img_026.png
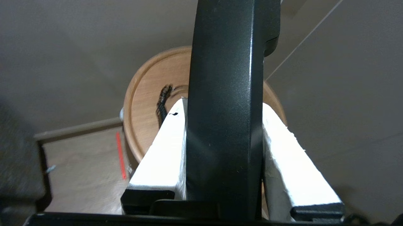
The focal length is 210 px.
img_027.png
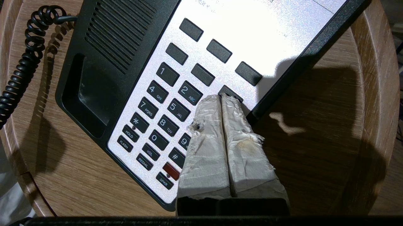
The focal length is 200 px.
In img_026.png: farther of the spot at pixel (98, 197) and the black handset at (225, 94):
spot at pixel (98, 197)
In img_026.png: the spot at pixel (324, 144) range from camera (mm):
942
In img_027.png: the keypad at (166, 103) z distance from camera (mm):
137
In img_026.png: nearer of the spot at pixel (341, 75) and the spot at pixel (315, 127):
spot at pixel (341, 75)
